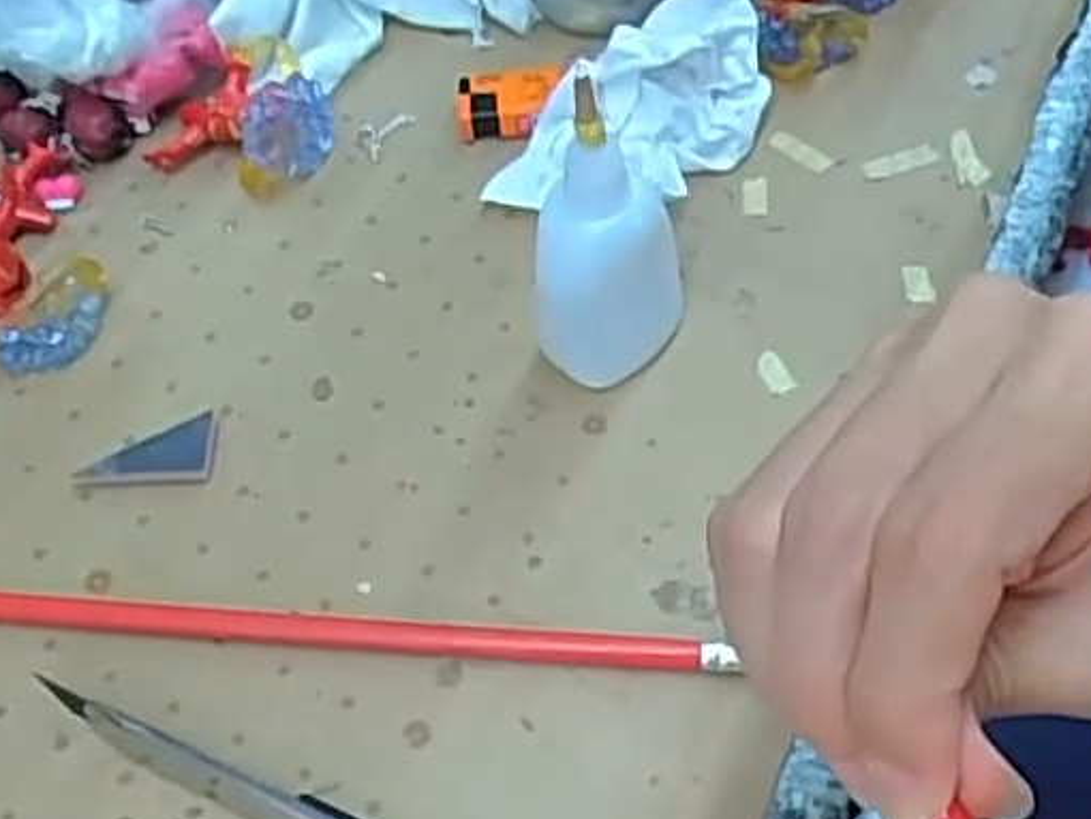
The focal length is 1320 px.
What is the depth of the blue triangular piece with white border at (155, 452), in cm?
37.5
